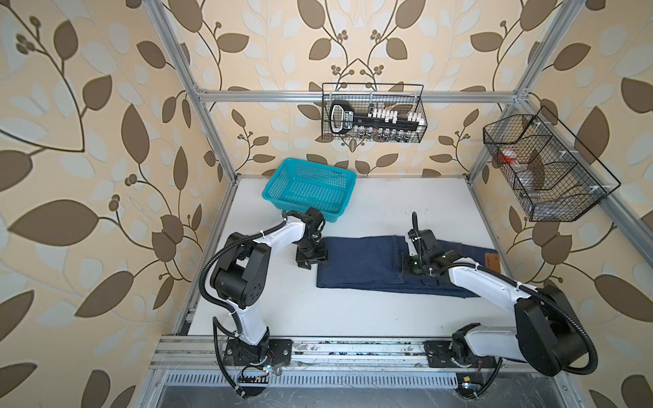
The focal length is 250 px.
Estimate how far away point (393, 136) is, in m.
0.904
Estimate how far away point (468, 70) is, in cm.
87.4
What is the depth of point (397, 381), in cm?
71.4
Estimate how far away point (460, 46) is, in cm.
81.5
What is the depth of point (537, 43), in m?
0.811
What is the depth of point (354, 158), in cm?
118.8
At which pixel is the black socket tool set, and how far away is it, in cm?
(373, 123), 86.0 cm
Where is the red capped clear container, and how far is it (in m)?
(509, 155), 0.823 m
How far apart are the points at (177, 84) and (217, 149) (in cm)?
29.9
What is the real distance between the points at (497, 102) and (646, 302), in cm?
74.2
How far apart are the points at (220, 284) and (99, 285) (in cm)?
33.0
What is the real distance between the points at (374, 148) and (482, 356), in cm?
83.5
